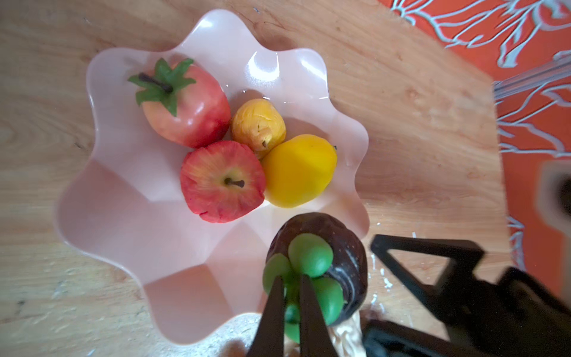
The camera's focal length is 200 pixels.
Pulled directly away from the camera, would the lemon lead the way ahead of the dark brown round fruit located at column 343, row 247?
yes
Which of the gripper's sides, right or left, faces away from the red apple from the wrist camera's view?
right
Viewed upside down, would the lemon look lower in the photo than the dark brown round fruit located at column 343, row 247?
yes
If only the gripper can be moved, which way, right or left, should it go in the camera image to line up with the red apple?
left
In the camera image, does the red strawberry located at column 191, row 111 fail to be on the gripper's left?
no
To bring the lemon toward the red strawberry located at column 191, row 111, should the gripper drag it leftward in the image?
yes
